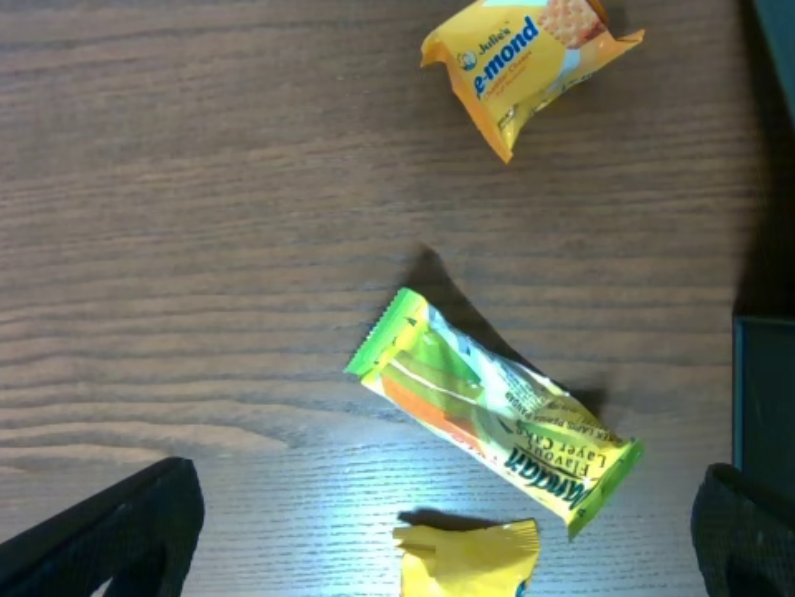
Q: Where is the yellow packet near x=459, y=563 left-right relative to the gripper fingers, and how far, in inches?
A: 0.3 inches to the right
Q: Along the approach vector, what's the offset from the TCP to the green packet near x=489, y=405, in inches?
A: ~4.4 inches
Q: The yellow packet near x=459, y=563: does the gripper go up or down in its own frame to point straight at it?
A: down
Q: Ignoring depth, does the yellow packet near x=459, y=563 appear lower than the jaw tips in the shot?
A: yes
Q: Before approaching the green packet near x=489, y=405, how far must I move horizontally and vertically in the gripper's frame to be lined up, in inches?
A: 0.8 inches to the right, then 2.6 inches down
